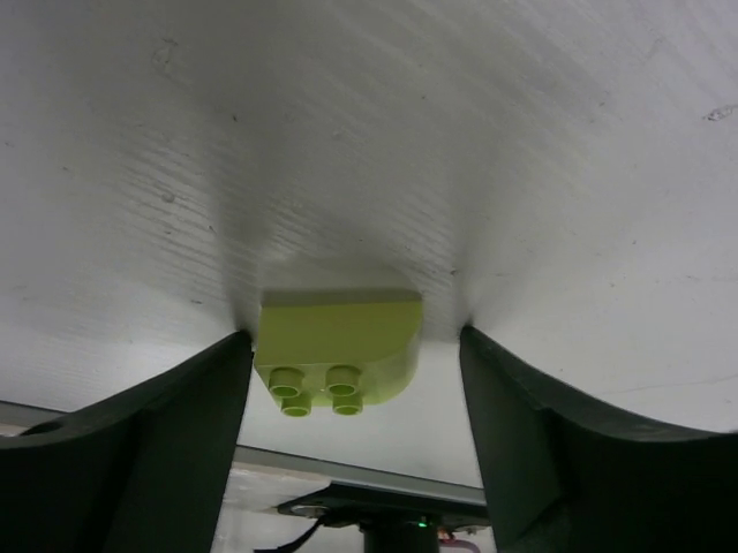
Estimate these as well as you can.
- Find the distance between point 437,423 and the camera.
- Maybe 22.5 centimetres.
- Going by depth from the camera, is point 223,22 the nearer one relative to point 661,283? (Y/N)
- Y
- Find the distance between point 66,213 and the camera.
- It's 10.3 centimetres away.
